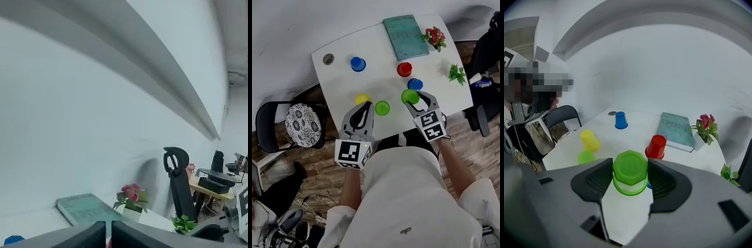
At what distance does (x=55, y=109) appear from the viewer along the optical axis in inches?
17.67

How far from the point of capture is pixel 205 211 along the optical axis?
2.416 m

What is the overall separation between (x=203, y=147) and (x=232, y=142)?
7.074 feet

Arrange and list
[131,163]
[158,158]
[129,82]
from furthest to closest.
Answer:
[158,158] → [131,163] → [129,82]

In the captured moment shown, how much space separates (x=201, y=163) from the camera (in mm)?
2840

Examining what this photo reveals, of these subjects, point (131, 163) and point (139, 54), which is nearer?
point (139, 54)

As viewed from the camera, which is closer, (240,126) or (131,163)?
(131,163)

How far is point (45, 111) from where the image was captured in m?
0.424

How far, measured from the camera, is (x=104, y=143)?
2.099 ft

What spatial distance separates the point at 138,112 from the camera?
81.3cm

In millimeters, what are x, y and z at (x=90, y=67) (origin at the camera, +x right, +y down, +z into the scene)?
(-119, -209, 534)

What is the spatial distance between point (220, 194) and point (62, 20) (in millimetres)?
1619

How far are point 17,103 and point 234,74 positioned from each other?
15.911 feet

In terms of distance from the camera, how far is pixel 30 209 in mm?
393

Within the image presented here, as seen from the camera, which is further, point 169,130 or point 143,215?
point 169,130

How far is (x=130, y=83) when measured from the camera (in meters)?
0.724

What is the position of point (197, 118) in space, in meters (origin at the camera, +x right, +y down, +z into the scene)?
(0.960, -0.084, 1.904)

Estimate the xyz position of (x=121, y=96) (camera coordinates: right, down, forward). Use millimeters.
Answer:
(-8, -127, 690)

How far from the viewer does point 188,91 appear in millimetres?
1111

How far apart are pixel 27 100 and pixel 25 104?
15mm

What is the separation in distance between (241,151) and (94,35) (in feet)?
16.004

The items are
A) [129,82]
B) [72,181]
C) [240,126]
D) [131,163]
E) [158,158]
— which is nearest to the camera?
[72,181]

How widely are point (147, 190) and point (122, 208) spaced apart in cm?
62.2
